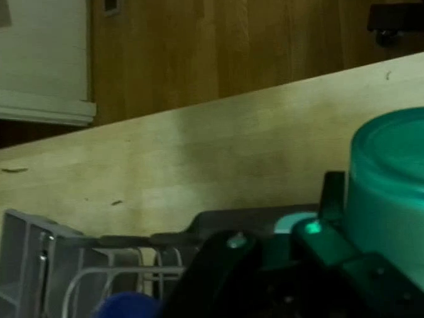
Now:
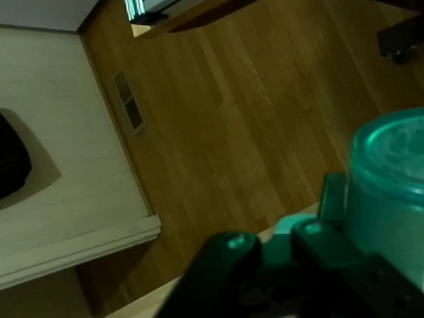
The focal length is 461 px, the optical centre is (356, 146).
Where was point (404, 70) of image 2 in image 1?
[383, 52]
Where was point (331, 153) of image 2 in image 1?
hidden
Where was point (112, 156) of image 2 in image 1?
[72, 29]
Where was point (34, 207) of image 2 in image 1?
out of view
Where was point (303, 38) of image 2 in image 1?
out of view
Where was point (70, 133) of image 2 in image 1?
out of view
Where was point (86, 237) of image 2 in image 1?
[13, 95]
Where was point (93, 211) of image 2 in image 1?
[30, 73]
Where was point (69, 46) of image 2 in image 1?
out of view
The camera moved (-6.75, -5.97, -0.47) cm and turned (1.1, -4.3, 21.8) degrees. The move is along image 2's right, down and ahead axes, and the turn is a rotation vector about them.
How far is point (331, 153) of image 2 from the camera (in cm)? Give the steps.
In image 1: hidden, so can't triangulate
Depth by eye: about 167.0 cm
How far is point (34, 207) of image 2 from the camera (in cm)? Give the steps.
In image 1: out of view, so can't triangulate
Depth by eye: about 201.9 cm
